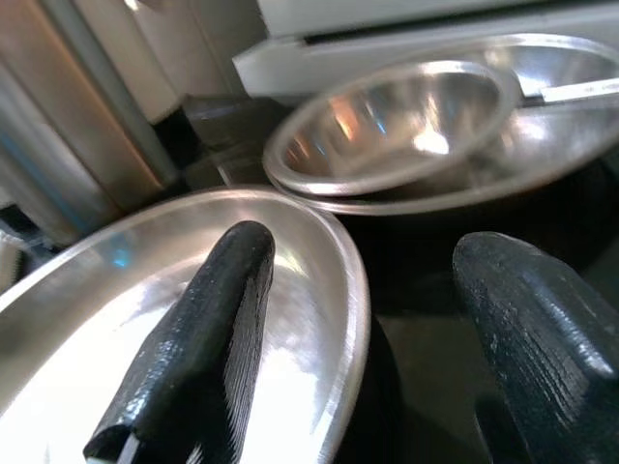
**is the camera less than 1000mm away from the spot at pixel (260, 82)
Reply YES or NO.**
YES.

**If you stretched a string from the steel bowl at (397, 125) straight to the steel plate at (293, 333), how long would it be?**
It's about 136mm.

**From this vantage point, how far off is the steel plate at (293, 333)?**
It's roughly 154mm from the lens.

